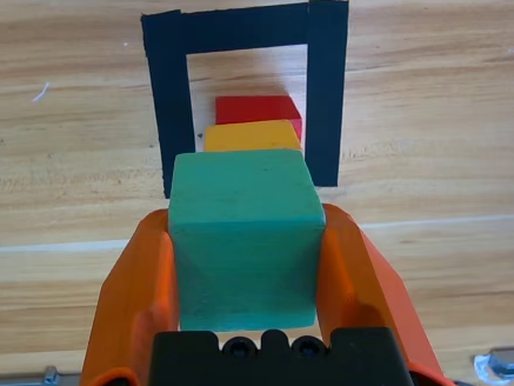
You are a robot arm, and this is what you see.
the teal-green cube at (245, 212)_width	3.9 cm
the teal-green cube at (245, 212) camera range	12.2 cm
